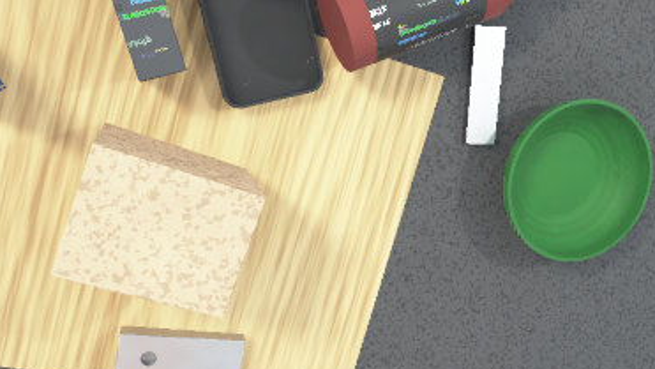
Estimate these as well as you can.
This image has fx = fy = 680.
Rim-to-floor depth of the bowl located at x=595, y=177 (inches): 1.2
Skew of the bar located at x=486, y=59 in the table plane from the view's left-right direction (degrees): 88
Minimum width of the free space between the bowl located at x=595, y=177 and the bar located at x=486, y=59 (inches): 0.5
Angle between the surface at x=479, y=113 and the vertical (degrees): 90
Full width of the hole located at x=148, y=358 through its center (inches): 0.4
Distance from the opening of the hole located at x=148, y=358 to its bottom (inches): 0.3
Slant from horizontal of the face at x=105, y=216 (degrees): 0
